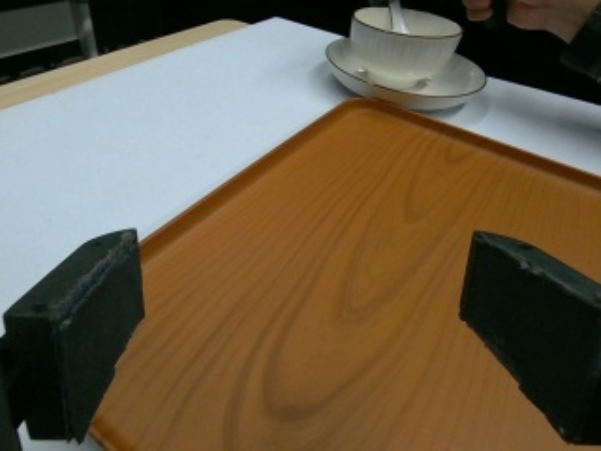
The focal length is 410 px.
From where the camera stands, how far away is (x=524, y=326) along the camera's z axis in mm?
84

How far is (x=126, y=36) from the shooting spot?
1.839 metres

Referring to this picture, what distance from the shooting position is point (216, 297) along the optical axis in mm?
222

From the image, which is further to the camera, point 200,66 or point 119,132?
point 200,66

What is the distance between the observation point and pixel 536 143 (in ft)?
1.362

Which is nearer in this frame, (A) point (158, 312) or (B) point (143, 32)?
(A) point (158, 312)

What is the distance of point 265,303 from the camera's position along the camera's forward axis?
8.87 inches

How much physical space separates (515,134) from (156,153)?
34.9cm

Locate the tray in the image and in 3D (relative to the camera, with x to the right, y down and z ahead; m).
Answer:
(357, 233), at (0.038, 0.006, 0.279)

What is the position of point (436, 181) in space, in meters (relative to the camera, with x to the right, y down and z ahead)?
(0.110, -0.036, 0.340)

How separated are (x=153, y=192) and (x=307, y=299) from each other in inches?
5.51

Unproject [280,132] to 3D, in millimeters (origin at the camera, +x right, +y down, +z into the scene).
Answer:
(-19, -85, 374)

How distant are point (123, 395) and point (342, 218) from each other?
176 mm

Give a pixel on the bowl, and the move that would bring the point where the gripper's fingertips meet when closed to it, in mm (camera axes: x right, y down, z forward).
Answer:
[404, 47], offset (102, -182, 298)

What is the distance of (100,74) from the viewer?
0.464 m

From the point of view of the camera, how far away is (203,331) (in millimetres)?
206

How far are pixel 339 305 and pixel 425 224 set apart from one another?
0.103 meters

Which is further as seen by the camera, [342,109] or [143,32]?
[143,32]

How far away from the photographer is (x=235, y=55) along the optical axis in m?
0.506
